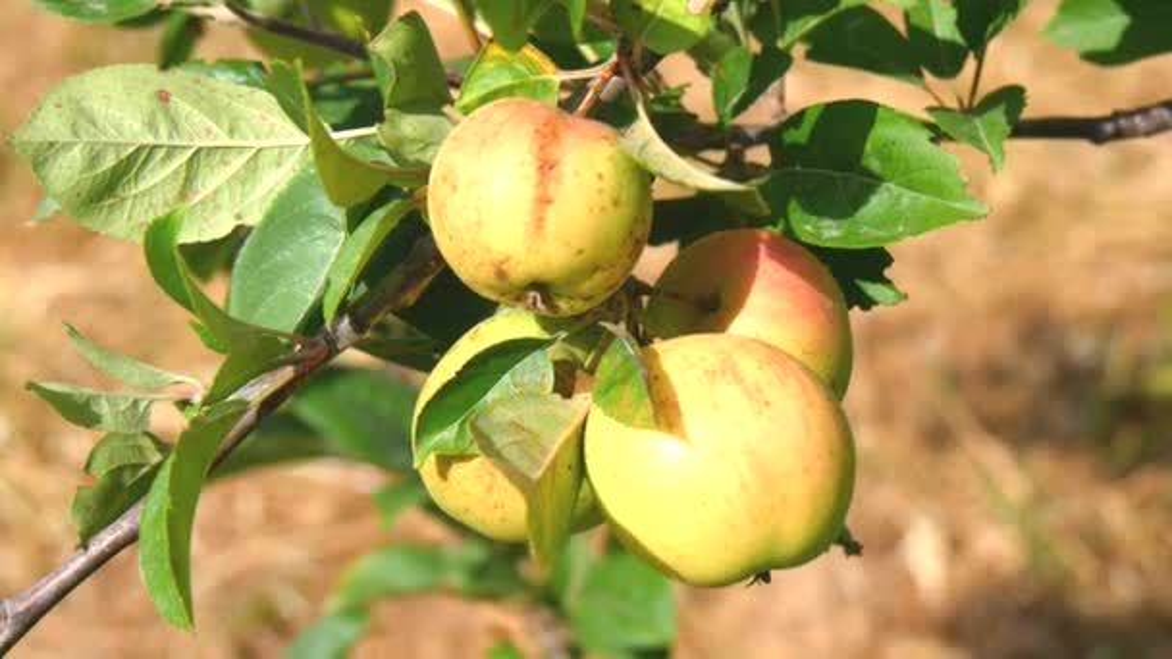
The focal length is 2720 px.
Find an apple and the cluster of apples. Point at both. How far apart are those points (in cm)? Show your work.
Apple: at (725, 461), depth ≈ 67.8 cm
Cluster of apples: at (700, 353), depth ≈ 69.3 cm
Offset across the image ≈ 2.7 cm
Depth offset = 69.3 - 67.8 = 1.5 cm
Distance = √(offset across the image² + depth offset²) = √(2.7² + 1.5²) = 3.1 cm
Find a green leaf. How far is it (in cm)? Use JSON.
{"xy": [159, 149], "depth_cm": 76.6}
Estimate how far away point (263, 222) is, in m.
0.761
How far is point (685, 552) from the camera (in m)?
0.684
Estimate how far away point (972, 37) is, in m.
0.845
